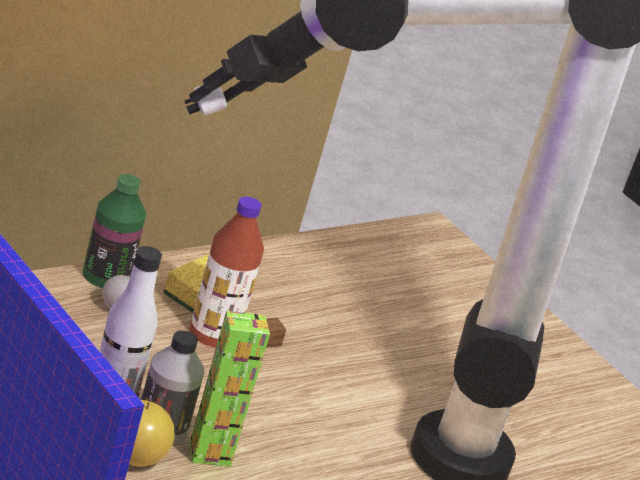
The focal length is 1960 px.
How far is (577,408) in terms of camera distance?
8.802 feet

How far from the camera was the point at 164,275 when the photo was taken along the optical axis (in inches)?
106.36

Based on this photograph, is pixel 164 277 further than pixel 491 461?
Yes

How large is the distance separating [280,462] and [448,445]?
0.714 feet

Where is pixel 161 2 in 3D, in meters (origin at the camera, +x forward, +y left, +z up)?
(2.914, 0.236, 0.353)

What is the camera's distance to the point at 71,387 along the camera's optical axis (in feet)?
5.239

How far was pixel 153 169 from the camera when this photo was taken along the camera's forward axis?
10.163 feet

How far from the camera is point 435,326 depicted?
2.770 metres

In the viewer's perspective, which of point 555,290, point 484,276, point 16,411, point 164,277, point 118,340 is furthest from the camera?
point 555,290

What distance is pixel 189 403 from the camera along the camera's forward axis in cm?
235.7

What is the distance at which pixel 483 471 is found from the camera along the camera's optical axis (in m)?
2.442

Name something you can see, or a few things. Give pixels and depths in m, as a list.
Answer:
- box [229, 388]: 2.310 m

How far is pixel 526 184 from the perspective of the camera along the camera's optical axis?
2.285 meters

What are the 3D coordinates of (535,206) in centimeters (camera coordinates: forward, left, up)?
(228.1, -25.1, 3.9)

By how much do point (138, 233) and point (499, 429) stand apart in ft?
1.805

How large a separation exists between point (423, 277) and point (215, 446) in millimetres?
623

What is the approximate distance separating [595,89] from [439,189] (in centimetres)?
238.4

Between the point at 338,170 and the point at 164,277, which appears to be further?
the point at 338,170
